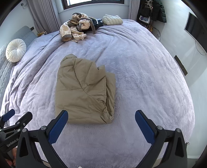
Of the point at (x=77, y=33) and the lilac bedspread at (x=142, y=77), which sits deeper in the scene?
The point at (x=77, y=33).
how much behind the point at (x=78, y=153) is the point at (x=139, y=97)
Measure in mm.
116 millimetres.
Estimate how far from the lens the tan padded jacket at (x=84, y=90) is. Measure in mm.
324 millimetres.
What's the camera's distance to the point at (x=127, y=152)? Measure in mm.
248 millimetres.
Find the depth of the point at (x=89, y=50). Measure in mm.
580 millimetres.
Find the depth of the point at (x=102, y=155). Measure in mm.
253 millimetres.
